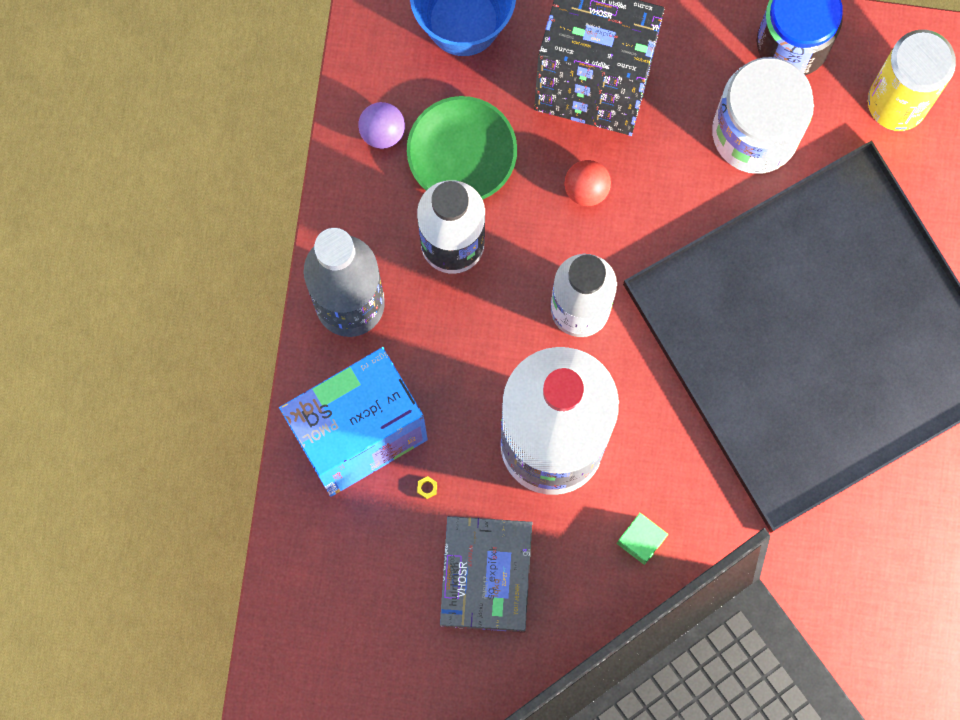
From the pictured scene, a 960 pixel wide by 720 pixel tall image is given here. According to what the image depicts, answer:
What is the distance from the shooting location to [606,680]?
6.549ft

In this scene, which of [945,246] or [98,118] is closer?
[945,246]

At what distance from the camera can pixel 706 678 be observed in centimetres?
206.8

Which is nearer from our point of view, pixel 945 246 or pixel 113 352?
pixel 945 246

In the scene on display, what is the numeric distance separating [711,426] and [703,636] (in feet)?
0.580

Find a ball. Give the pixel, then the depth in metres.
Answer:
[381, 125], 2.118 metres

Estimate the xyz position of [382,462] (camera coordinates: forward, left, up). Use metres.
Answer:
(2.085, 0.082, -0.086)

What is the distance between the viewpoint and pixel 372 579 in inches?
82.46

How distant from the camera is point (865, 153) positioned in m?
2.151

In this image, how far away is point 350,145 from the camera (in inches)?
84.87

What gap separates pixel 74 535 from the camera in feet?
9.538

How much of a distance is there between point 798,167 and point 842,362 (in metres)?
0.175

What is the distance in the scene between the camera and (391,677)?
208.1 centimetres

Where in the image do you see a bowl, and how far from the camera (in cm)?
[462, 145], 215.1 cm

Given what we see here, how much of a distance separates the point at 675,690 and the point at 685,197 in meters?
0.425

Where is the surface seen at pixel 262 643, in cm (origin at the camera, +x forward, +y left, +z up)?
(208.6, 18.3, -23.9)

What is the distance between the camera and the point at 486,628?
2.063 m

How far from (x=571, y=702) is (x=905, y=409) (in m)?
0.397
